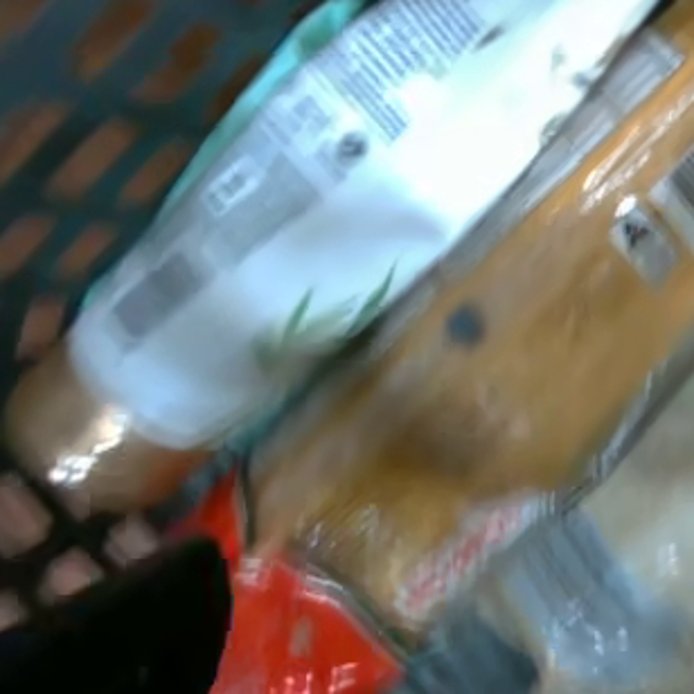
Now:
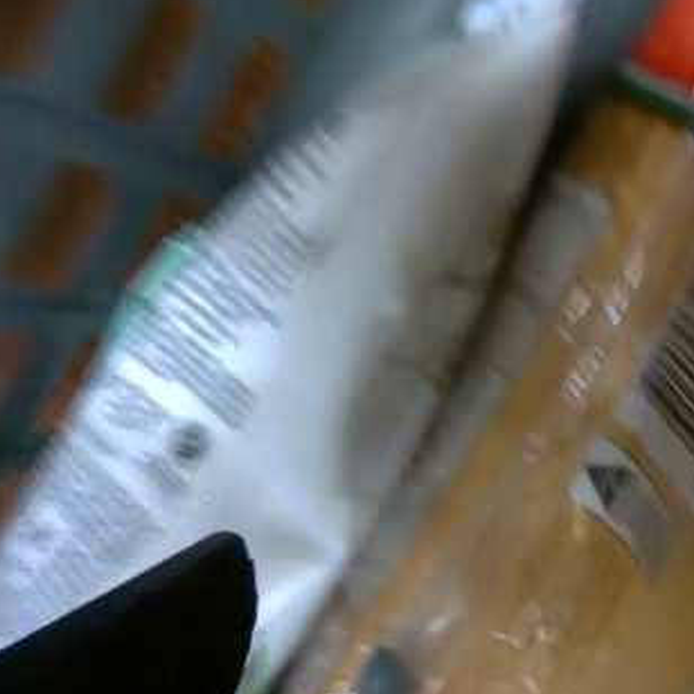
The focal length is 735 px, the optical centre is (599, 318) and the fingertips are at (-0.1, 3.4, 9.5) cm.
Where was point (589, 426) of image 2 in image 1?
[630, 198]
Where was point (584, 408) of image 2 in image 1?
[630, 186]
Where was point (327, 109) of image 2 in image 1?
out of view
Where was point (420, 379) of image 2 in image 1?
[537, 139]
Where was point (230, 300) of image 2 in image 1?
[400, 54]
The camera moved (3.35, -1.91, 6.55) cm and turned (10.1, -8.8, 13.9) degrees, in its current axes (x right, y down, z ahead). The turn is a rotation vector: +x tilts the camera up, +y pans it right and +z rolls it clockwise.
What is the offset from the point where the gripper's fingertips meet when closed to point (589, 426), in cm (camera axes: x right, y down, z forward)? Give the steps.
Same point in image 1: (630, 198)
Lens distortion: small
With the camera's turn undone = (630, 198) rotated by (-10.1, 8.8, -13.9) degrees = (728, 309)
Parallax in x = 728 − 589 = 139 px
Pixels from centre = 728 − 599 = 129 px
Depth = (focal length × move right − pixels from centre × move ahead) ÷ parallax = (735 × 3.35 − 129 × 6.55) ÷ 139 = (2462.25 − 844.95) ÷ 139 = 1617.3 ÷ 139 = 11.6 cm
Right of the camera = (x − centre x) × depth ÷ focal length = (589 − 599) × 11.6 ÷ 735 = -0.2 cm
Down from the camera = (y − centre y) × depth ÷ focal length = (426 − 318) × 11.6 ÷ 735 = 1.7 cm
From the fingertips = (right, down, depth) − fingertips = (-0.2, 1.7, 11.6) − (-0.1, 3.4, 9.5) = (-0.1, -1.7, 2.1) cm
Is that point where the fingertips would close? no
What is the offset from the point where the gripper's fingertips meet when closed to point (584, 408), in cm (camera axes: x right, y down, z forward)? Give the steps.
Same point in image 1: (630, 186)
Lens distortion: small
With the camera's turn undone = (630, 186) rotated by (-10.1, 8.8, -13.9) degrees = (725, 298)
Parallax in x = 725 − 584 = 141 px
Pixels from centre = 725 − 599 = 126 px
Depth = (focal length × move right − pixels from centre × move ahead) ÷ parallax = (735 × 3.35 − 126 × 6.55) ÷ 141 = (2462.25 − 825.3) ÷ 141 = 1636.95 ÷ 141 = 11.6 cm
Right of the camera = (x − centre x) × depth ÷ focal length = (584 − 599) × 11.6 ÷ 735 = -0.2 cm
Down from the camera = (y − centre y) × depth ÷ focal length = (408 − 318) × 11.6 ÷ 735 = 1.4 cm
From the fingertips = (right, down, depth) − fingertips = (-0.2, 1.4, 11.6) − (-0.1, 3.4, 9.5) = (-0.1, -2.0, 2.1) cm
Is that point where the fingertips would close? no
